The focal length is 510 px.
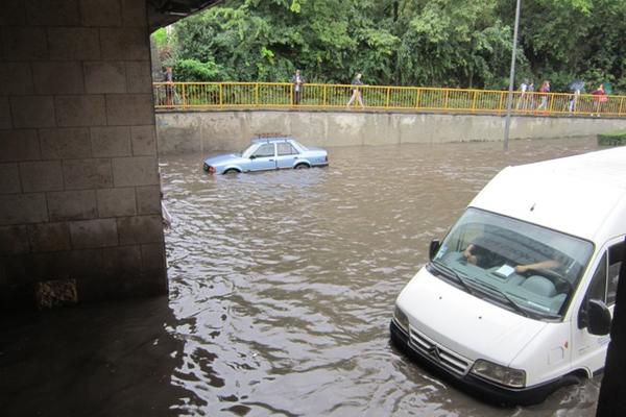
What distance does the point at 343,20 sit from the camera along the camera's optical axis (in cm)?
2792

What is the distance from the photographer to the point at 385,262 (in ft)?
30.1

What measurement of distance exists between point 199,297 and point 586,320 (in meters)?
5.24

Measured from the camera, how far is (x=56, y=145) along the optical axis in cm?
673

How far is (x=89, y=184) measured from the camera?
6.96 meters

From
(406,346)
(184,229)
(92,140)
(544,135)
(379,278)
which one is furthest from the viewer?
(544,135)

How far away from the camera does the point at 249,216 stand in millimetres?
11938

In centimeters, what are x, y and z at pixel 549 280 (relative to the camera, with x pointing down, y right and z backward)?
(74, 243, -520)

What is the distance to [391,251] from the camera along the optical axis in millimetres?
9695

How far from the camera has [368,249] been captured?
9781 millimetres

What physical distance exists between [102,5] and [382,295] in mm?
5671

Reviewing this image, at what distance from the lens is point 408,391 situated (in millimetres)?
5449

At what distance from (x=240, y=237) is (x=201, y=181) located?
17.6ft

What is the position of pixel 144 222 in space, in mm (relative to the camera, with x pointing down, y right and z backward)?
(203, -2426, -7289)

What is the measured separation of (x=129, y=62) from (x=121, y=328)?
3572 millimetres

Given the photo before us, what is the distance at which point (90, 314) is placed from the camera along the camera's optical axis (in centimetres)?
704

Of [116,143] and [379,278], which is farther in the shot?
[379,278]

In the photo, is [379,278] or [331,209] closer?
[379,278]

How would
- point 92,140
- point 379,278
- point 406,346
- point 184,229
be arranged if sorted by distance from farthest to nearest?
point 184,229 → point 379,278 → point 92,140 → point 406,346

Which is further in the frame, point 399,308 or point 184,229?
point 184,229

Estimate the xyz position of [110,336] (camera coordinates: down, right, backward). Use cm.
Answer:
(164, -260, -650)

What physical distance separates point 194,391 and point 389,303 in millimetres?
3275

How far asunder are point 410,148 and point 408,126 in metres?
1.88
